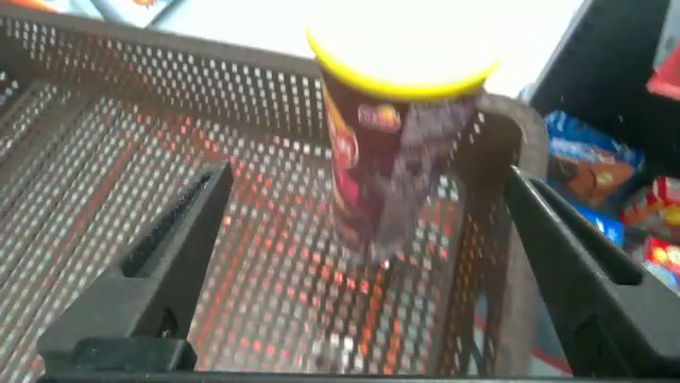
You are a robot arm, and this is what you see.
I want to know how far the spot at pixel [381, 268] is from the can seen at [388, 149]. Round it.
17 cm.
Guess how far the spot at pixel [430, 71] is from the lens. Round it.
10 cm.
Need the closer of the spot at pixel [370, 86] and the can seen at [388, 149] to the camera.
The spot at pixel [370, 86].
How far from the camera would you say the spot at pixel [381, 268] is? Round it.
28 cm.
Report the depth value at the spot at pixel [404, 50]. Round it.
11 cm.
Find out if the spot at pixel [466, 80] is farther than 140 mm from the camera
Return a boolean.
False
